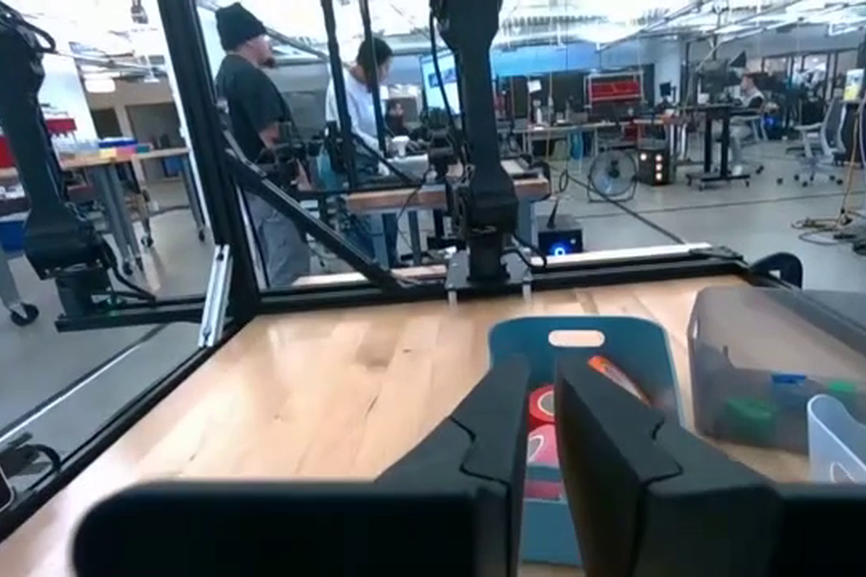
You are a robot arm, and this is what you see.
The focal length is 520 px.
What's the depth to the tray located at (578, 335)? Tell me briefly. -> 46.0 cm, roughly.
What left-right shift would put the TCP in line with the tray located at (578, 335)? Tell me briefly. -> Should be 6.2 cm right.
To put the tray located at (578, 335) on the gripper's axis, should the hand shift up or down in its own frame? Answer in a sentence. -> You'd move down.
